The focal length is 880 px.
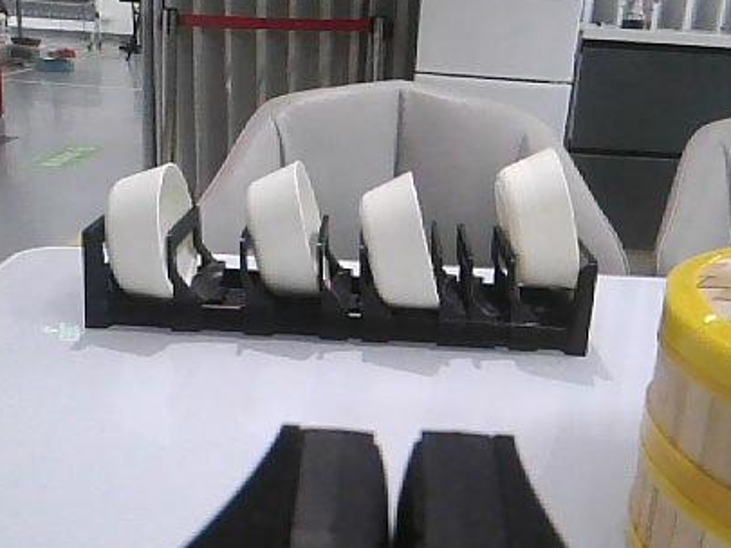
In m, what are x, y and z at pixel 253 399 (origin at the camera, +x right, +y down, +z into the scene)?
(-0.076, 0.086, 0.604)

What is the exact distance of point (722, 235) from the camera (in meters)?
1.03

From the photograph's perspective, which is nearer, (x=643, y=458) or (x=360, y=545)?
(x=360, y=545)

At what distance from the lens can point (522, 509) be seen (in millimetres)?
98

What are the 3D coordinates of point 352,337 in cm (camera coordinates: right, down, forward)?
(-1.0, 5.2, 71.3)

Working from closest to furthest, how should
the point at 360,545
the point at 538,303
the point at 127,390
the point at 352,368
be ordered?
1. the point at 360,545
2. the point at 127,390
3. the point at 352,368
4. the point at 538,303

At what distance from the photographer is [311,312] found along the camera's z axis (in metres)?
0.71

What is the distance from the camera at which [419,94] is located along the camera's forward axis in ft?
3.51

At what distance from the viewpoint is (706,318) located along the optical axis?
0.39 m

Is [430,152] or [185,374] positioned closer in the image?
[185,374]

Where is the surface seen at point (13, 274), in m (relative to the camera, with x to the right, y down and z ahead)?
(-0.320, 0.001, 0.821)

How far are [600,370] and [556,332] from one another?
0.05 metres

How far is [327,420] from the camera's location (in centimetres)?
57.8

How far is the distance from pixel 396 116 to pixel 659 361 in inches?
27.02

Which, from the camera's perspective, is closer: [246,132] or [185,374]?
[185,374]

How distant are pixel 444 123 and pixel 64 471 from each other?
676 mm

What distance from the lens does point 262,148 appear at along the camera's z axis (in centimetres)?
100.5

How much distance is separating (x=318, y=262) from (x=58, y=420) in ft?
0.82

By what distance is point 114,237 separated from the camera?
0.70 metres

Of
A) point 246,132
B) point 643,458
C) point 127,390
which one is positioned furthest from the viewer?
point 246,132

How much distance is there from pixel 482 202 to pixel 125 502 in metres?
0.65

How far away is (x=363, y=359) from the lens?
0.68m

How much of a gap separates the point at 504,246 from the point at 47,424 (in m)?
0.39
